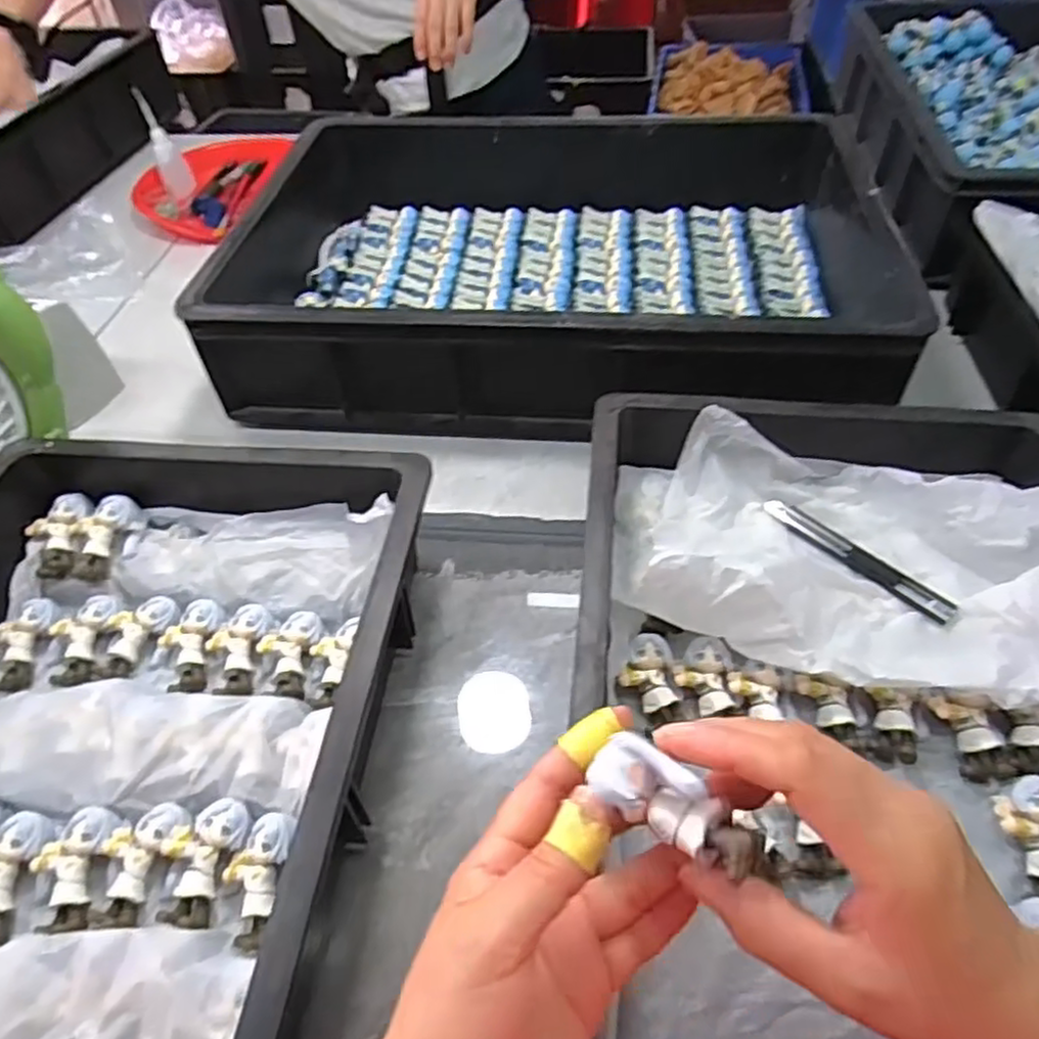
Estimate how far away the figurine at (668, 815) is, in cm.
23.7
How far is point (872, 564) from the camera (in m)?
0.48
